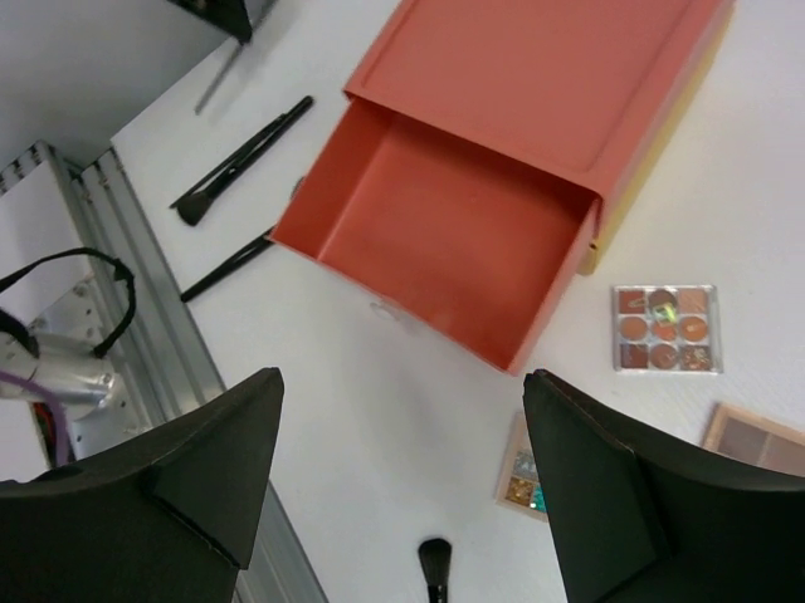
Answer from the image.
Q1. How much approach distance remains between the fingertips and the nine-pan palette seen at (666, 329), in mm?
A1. It's 145 mm.

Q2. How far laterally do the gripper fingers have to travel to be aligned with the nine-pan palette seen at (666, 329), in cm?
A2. Looks like 19 cm right.

